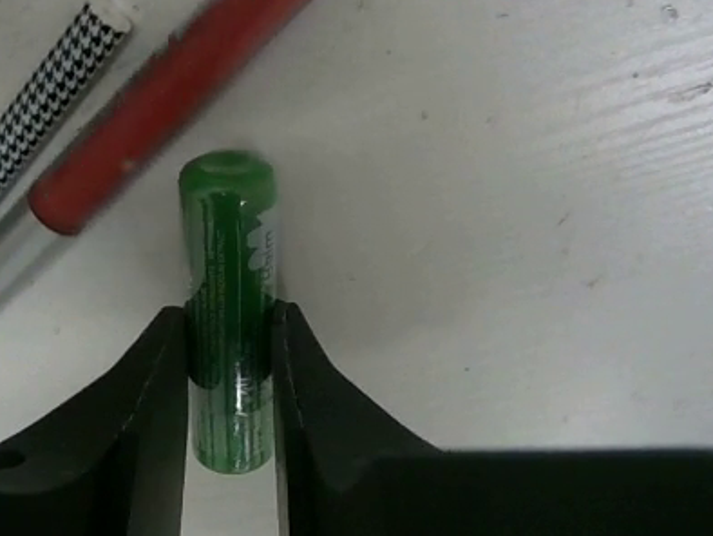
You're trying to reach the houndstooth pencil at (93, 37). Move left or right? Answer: left
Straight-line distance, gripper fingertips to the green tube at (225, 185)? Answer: 35 mm
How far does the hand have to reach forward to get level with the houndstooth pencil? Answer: 30 mm
